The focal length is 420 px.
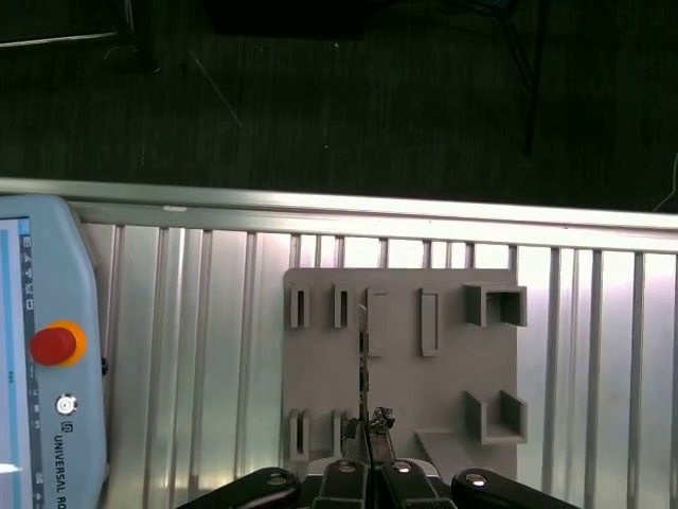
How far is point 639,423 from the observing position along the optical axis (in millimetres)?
378

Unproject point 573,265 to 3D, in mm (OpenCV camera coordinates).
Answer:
(216, 6, 382)

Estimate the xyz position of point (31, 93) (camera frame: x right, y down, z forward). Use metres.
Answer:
(-0.869, -0.466, 1.169)

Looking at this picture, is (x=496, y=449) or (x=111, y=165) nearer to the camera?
(x=496, y=449)

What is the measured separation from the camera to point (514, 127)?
119.5cm

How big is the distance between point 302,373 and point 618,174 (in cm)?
123.0

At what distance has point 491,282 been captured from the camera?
375 mm

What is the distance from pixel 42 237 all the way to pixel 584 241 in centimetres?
46.9

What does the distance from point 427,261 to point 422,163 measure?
2.831ft

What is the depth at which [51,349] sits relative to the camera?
31.5cm

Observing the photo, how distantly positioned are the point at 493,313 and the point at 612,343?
0.117 meters

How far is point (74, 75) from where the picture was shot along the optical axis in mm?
1174

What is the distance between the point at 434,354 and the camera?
35.8cm

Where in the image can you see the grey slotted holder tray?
[440, 383]

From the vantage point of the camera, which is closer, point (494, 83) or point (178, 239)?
point (178, 239)

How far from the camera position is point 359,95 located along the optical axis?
1.189 meters

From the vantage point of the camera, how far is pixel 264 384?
372 millimetres
